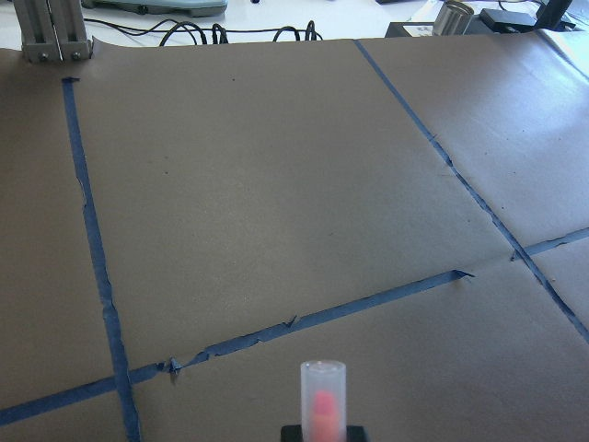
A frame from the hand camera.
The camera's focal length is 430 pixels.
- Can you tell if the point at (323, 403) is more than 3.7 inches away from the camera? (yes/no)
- yes
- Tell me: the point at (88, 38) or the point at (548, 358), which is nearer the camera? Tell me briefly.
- The point at (548, 358), by the look of it.
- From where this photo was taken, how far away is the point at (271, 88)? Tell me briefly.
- It's about 21.1 inches away.
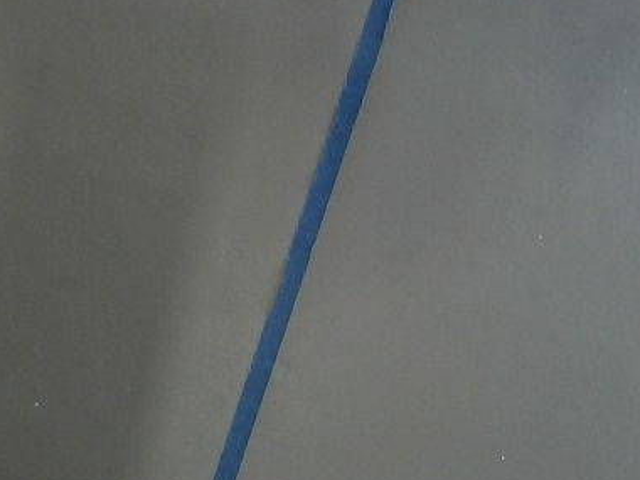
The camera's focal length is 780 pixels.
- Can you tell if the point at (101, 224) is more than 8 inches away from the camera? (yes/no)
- yes
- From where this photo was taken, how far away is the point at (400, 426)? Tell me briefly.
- It's about 14.4 inches away.
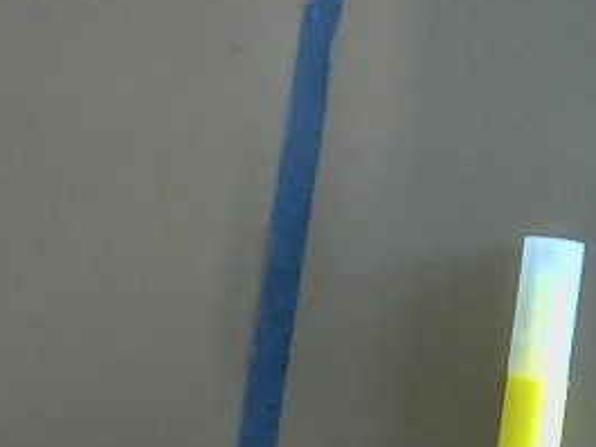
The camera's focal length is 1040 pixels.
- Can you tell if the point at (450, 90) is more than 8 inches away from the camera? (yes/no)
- yes
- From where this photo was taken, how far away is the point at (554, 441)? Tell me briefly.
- It's about 10.1 inches away.
